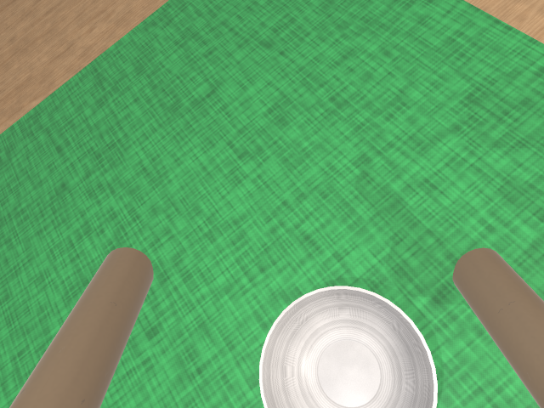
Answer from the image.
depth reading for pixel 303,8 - 61.2 cm
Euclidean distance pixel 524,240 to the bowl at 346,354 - 22.1 cm
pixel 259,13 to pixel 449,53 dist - 30.9 cm
